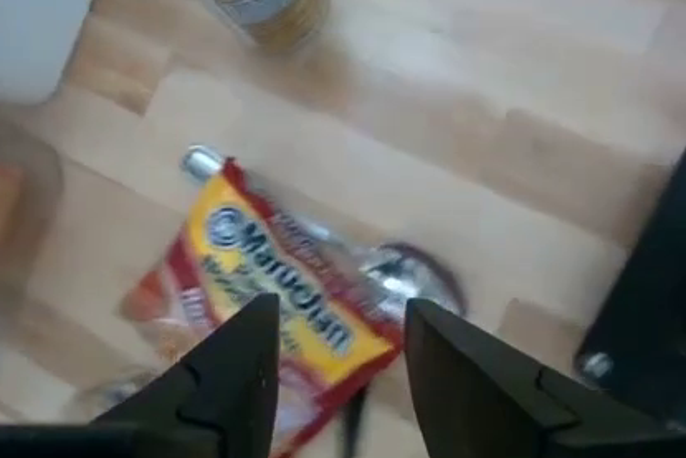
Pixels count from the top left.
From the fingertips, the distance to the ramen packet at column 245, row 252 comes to 16.4 cm.
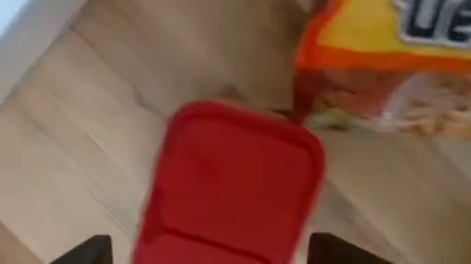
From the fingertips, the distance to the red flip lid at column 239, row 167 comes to 3.0 cm.
